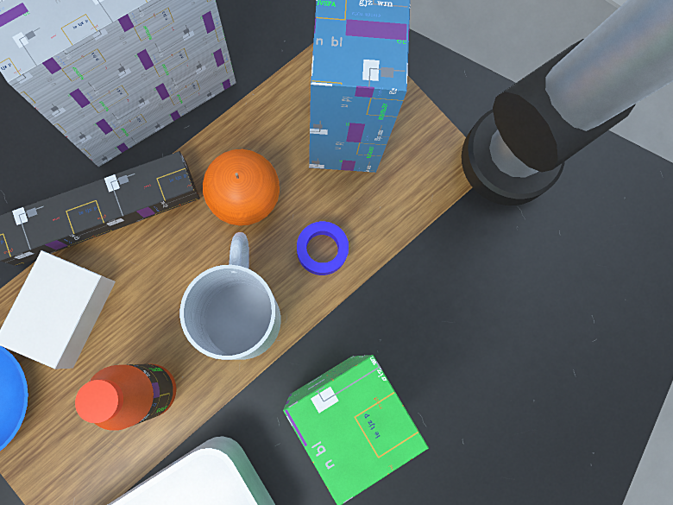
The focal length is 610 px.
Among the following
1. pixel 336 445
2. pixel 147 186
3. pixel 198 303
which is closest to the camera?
pixel 336 445

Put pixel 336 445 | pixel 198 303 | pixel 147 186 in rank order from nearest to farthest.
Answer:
pixel 336 445 → pixel 198 303 → pixel 147 186

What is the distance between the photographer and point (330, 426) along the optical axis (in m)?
0.40

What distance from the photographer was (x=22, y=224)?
1.873ft

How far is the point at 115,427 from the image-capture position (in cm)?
47.1

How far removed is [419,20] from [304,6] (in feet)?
2.97

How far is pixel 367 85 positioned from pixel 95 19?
0.662 feet

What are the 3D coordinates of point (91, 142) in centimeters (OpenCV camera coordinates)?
(-22.8, -10.2, 57.2)

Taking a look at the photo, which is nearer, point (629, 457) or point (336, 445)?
point (336, 445)

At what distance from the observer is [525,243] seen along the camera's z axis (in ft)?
2.07

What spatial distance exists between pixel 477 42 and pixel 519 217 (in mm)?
983

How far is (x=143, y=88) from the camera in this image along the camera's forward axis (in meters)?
0.54

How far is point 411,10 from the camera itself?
58.63 inches

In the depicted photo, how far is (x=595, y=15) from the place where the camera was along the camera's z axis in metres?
1.51

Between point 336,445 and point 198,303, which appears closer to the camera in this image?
point 336,445

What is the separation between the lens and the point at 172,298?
0.60 m

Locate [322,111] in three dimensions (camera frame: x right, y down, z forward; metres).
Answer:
(-0.011, -0.112, 0.486)

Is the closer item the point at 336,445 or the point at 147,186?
the point at 336,445

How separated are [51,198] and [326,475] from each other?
37.2 centimetres

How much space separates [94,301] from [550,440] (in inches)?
17.97

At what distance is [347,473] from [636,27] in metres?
0.32

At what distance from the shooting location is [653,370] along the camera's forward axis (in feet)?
2.02

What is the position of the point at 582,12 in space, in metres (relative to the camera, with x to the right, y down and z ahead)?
(0.609, -0.593, 1.512)
